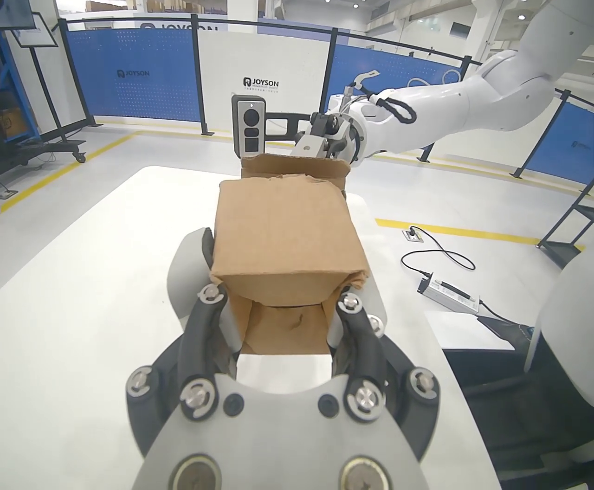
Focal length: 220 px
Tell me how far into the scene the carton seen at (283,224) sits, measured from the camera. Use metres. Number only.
0.11
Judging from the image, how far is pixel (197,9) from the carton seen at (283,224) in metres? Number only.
4.81
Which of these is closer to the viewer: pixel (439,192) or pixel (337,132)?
pixel (337,132)
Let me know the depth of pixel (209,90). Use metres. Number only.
2.50
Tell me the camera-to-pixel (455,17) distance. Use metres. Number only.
3.30
